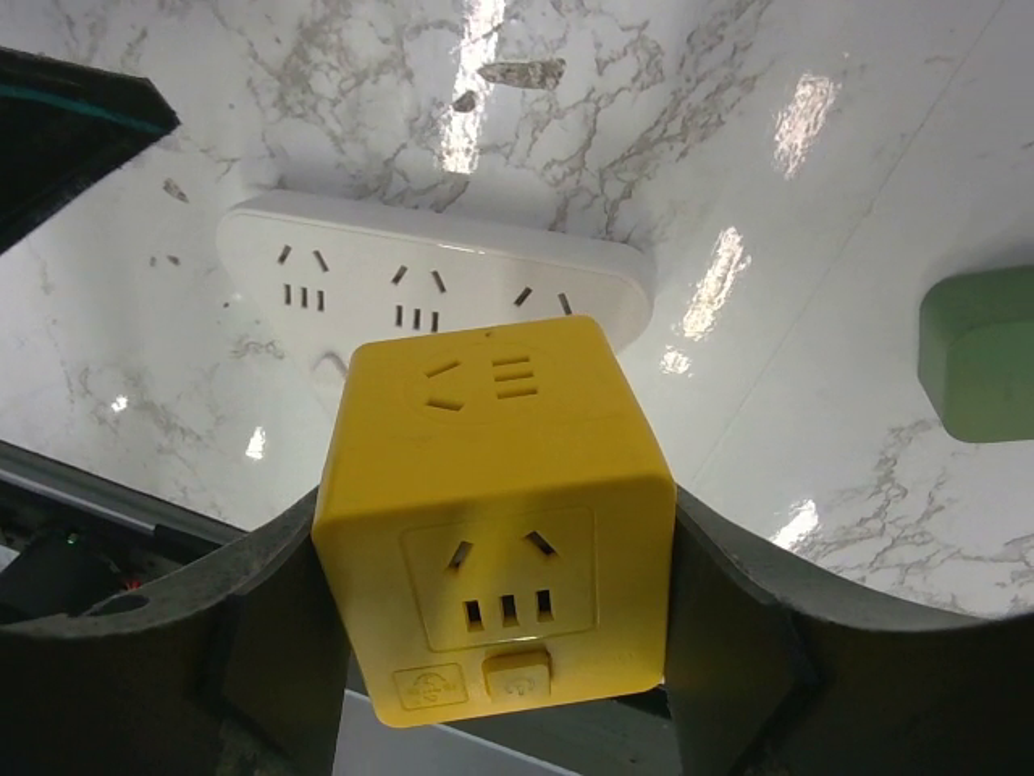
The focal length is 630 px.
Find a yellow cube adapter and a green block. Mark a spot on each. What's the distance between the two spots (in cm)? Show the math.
Yellow cube adapter: at (493, 529), depth ≈ 10.1 cm
Green block: at (975, 316), depth ≈ 18.0 cm
Offset in the image plane ≈ 14.3 cm
Depth offset = 18.0 − 10.1 = 7.9 cm
Straight-line distance = √(offset in the image plane² + depth offset²) = √(14.3² + 7.9²) = 16.3 cm
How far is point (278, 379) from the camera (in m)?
0.297
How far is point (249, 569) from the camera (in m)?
0.086
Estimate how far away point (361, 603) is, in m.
0.105
